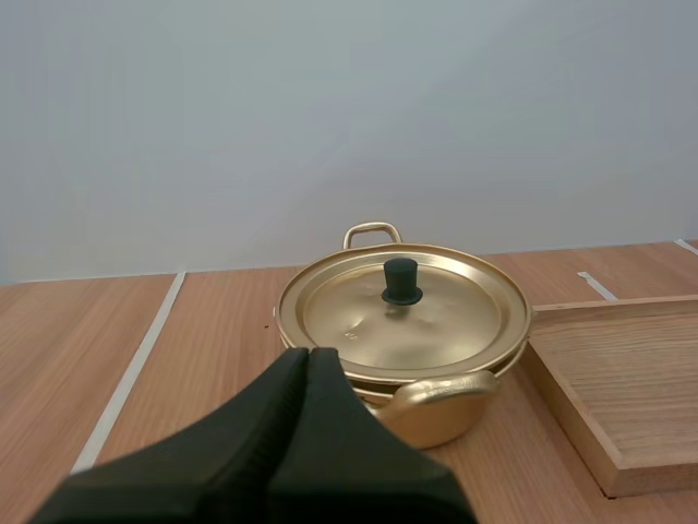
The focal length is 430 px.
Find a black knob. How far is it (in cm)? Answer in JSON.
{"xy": [400, 292], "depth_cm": 28.1}
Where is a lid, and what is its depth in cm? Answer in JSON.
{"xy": [408, 311], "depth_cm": 27.5}
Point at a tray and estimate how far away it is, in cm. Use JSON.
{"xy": [612, 366], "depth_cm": 32.3}
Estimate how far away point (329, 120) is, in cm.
42.7
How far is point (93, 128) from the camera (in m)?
0.410
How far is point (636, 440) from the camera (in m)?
0.263
